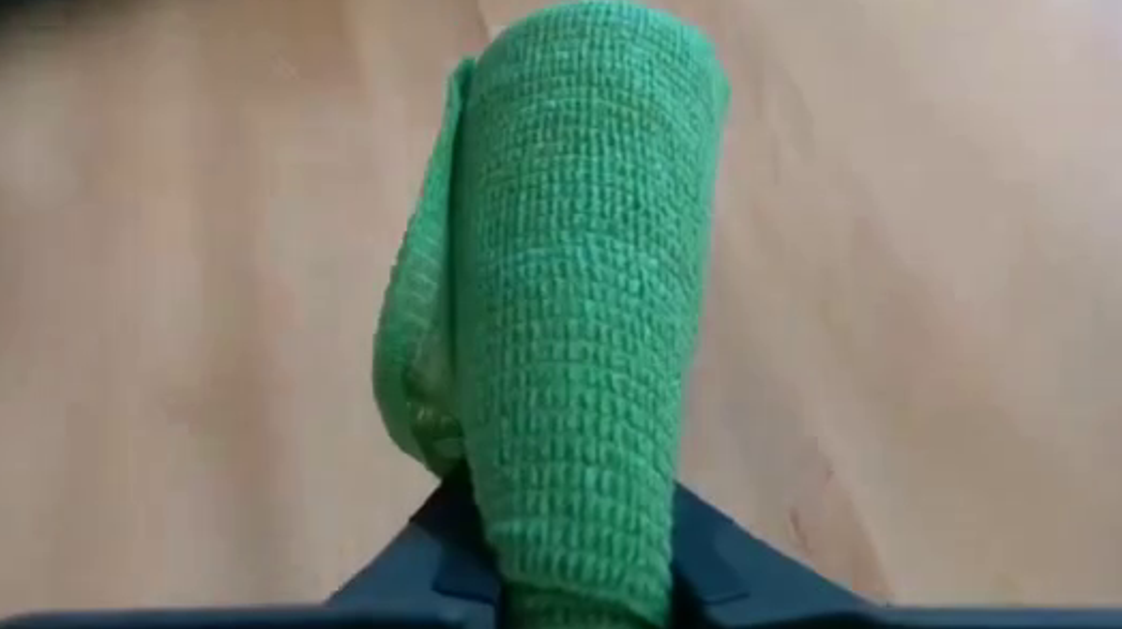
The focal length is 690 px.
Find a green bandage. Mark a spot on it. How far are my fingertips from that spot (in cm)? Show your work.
Where the fingertips would meet: pixel (554, 462), depth ≈ 10.9 cm
Green bandage: pixel (572, 324), depth ≈ 7.6 cm
Ahead = object depth − fingertip depth = 7.6 − 10.9 = -3.3 cm
Right of the fingertips ≈ -0.1 cm
Down from the fingertips ≈ -2.1 cm
Straight-line distance = √(ahead² + right² + down²) = √((-3.3)² + (-0.1)² + (-2.1)²) = 3.9 cm
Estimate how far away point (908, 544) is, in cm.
14.1
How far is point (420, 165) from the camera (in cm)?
21.8
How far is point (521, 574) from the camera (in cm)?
6.8
